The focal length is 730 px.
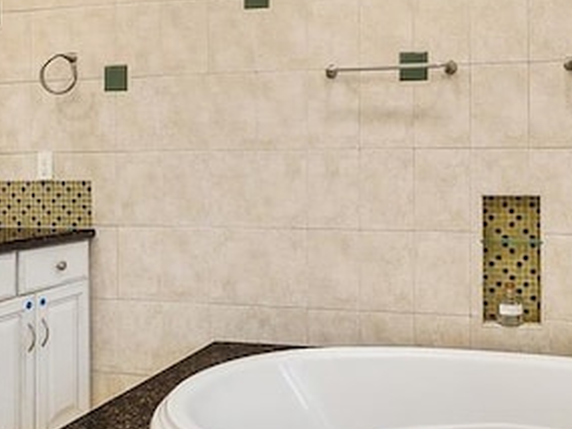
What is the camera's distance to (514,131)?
2.38m

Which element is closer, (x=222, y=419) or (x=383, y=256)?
(x=222, y=419)

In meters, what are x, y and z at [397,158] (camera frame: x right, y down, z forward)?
(0.40, -0.20, 2.54)

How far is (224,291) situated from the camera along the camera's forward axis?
2.82 m

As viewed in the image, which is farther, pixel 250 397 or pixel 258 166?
pixel 258 166

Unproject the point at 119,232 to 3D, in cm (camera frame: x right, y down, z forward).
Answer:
(-64, 7, 297)

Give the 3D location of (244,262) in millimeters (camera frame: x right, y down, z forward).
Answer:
(-145, 178, 2784)

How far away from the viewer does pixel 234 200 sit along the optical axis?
2.78 m

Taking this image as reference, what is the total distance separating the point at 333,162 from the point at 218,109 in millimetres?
495

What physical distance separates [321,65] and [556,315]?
3.92 ft

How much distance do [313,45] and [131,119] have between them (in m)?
0.79

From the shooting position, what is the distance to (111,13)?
294 centimetres

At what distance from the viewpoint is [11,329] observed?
2686 mm

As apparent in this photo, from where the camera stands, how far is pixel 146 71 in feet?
9.51

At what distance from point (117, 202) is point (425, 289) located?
49.5 inches

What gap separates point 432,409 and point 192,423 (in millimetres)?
859

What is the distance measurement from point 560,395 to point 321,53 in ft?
4.61

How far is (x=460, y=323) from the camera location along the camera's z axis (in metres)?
2.51

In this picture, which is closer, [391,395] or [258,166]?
[391,395]

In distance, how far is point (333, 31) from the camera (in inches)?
102

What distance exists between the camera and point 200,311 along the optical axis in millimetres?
2862
